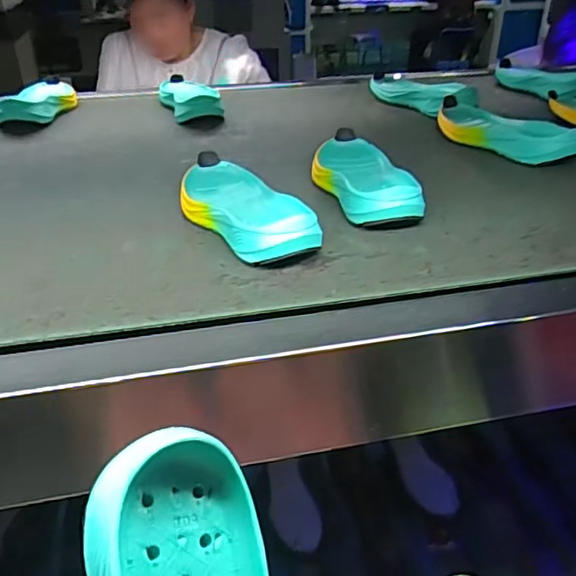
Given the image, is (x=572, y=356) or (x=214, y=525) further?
(x=572, y=356)

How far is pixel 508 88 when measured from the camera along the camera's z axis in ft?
3.29

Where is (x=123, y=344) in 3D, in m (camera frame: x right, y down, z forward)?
(-0.109, 0.038, 0.375)

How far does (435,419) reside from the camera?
0.82 meters

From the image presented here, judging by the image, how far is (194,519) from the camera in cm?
25.5

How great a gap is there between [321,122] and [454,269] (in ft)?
1.46

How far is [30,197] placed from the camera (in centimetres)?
59.9

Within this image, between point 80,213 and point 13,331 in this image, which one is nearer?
point 13,331

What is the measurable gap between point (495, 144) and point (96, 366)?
1.859ft

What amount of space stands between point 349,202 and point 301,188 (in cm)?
9.6

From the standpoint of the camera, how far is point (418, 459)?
80.1 centimetres

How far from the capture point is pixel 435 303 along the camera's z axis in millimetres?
414

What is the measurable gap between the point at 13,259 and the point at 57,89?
0.60 meters

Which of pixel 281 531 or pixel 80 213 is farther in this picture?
pixel 281 531

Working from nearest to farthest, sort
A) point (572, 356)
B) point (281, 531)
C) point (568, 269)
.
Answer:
1. point (568, 269)
2. point (281, 531)
3. point (572, 356)

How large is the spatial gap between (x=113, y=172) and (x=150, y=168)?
0.04m

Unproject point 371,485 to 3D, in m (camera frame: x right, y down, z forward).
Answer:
(0.127, 0.303, 0.869)

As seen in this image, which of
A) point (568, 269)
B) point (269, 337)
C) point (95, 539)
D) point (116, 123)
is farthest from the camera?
point (116, 123)

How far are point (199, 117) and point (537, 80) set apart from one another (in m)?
0.59

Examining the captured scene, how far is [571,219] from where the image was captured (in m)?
0.56

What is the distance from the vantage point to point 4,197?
1.976ft

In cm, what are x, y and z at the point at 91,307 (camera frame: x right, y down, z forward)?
(-14.6, 1.5, 42.0)

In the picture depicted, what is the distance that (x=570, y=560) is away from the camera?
76.3 centimetres
